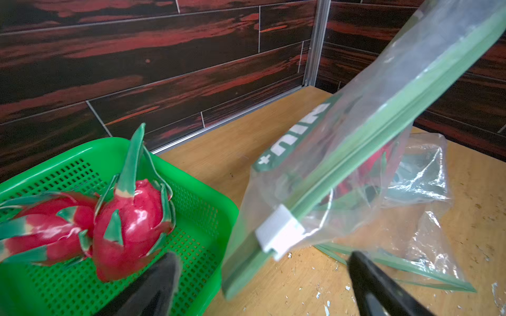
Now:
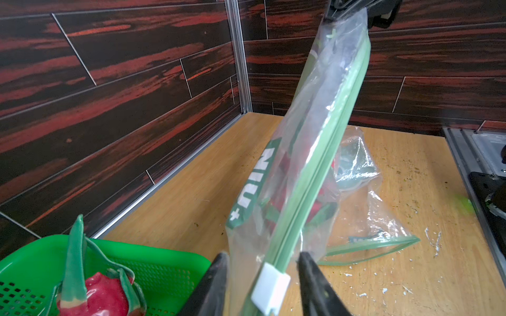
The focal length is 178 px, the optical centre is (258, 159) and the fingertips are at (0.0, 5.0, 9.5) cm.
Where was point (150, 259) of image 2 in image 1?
[188, 186]
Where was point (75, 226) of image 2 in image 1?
[138, 131]
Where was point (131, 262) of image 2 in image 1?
[172, 182]
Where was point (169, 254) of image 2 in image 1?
[204, 188]
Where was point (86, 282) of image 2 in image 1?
[136, 182]
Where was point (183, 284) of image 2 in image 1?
[209, 220]
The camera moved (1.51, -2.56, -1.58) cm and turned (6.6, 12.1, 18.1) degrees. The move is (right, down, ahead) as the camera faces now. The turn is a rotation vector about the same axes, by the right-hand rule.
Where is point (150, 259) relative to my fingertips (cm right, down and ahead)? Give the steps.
Same point in image 1: (188, 186)
Lens distortion: small, but non-square pixels can throw off triangulation
Depth ≈ 25.4 cm
Right of the camera ≈ -15.6 cm
Down from the camera ≈ 13.4 cm
From the fingertips = (right, down, depth) - fingertips = (-15.6, 13.4, 25.4) - (0.0, 5.0, 9.5) = (-15.6, 8.4, 15.9) cm
Would closing now pinch that exact spot? no
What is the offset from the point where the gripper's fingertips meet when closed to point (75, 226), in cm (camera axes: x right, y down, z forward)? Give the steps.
Same point in image 1: (138, 131)
Lens distortion: small, but non-square pixels can throw off triangulation
Depth ≈ 20.6 cm
Right of the camera ≈ -21.4 cm
Down from the camera ≈ 7.2 cm
From the fingertips = (right, down, depth) - fingertips = (-21.4, 7.2, 20.6) - (0.0, 5.0, 9.5) = (-21.4, 2.2, 11.1) cm
Would closing now pinch that exact spot? no
